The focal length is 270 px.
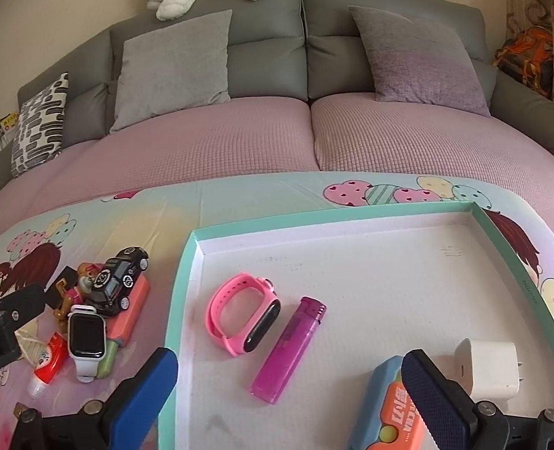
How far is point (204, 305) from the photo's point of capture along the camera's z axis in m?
0.208

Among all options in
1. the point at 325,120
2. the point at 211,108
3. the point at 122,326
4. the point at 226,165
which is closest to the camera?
the point at 122,326

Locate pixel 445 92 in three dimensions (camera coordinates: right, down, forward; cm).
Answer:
(47.6, -41.4, 61.3)

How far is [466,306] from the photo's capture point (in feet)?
0.566

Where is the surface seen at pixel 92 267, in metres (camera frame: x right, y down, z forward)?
(-0.183, 0.034, 0.219)

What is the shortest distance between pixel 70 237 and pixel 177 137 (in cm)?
31.3

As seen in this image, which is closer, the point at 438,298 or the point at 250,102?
the point at 438,298

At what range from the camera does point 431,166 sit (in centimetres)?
39.1

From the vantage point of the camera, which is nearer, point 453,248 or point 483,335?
point 483,335

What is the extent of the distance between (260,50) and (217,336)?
904 millimetres

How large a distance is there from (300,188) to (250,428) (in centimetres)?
26.1

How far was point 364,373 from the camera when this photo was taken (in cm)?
14.9

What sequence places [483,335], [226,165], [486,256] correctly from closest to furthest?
[483,335] → [486,256] → [226,165]

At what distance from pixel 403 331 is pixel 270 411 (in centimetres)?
10.8

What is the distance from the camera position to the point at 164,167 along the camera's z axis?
448 mm

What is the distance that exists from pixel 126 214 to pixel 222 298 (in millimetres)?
221

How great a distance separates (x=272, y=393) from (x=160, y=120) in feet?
2.444

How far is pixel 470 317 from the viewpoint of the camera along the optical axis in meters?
0.164

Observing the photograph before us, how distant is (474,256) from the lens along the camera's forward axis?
0.210m

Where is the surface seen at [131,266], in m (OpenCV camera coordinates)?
(-0.126, 0.031, 0.209)

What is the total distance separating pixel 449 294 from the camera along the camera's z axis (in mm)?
184

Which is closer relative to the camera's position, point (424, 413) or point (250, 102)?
point (424, 413)

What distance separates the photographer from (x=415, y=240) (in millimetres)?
234
